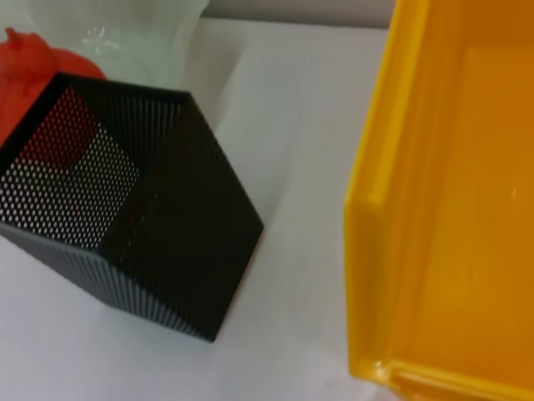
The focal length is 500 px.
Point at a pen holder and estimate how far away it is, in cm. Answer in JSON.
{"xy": [126, 210], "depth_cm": 16.7}
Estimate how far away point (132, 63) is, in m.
0.380
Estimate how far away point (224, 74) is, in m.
0.355
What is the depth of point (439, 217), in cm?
25.6
